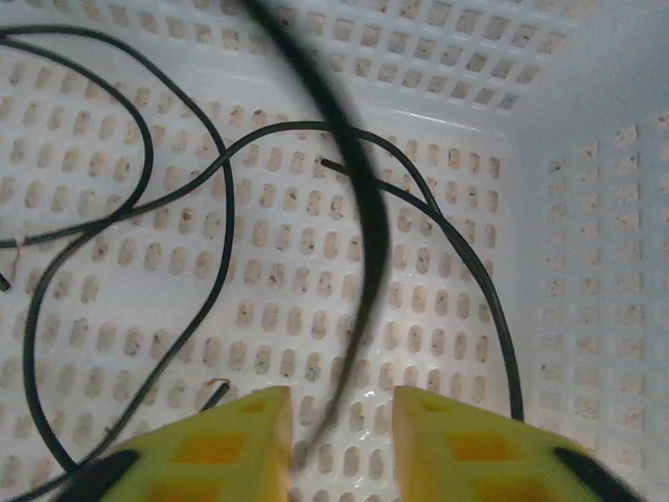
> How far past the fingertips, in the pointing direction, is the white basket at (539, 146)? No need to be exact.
10 centimeters
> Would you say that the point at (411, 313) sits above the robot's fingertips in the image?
yes
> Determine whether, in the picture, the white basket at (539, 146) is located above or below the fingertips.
above
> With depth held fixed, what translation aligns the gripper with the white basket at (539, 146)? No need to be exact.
8 centimeters to the right, 4 centimeters up
